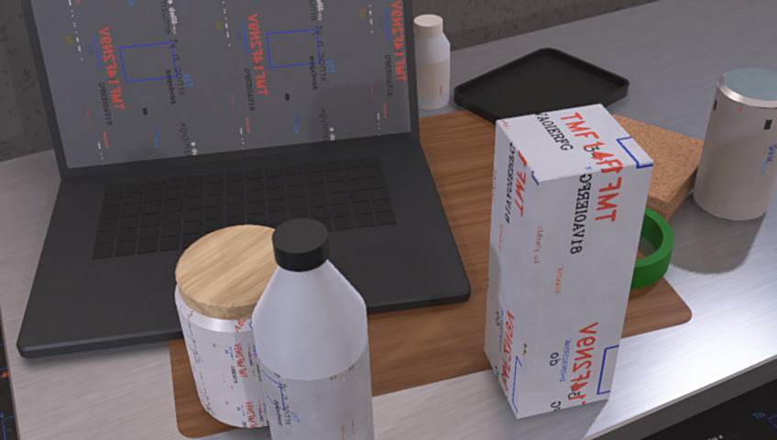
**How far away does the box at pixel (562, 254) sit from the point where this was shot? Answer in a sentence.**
From where the picture was taken, the box at pixel (562, 254) is about 50.8 cm away.

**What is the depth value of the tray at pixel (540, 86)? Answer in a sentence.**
The scene depth at the tray at pixel (540, 86) is 96.4 cm.

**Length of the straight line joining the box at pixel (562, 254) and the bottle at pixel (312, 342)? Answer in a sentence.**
A string stretched from the box at pixel (562, 254) to the bottle at pixel (312, 342) would measure 15.8 cm.

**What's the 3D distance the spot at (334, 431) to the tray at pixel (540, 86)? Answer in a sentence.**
The direct distance between the spot at (334, 431) and the tray at pixel (540, 86) works out to 57.3 cm.

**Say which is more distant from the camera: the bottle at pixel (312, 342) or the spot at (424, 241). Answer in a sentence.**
Of the bottle at pixel (312, 342) and the spot at (424, 241), the one farther from the camera is the spot at (424, 241).

